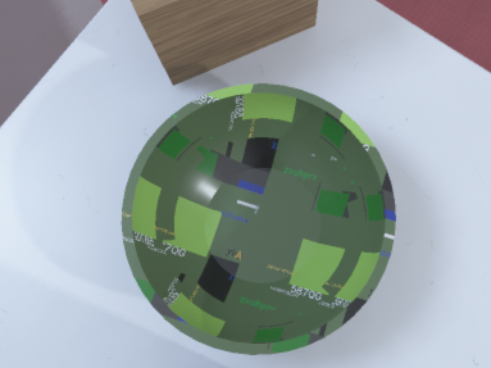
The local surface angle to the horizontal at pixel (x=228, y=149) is 43 deg.
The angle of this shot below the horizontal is 77 deg.
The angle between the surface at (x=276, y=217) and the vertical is 90 deg.
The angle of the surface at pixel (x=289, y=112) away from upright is 24 deg.
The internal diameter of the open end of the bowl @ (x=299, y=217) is 11.8 cm.
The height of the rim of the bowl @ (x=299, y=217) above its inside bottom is 4.1 cm.
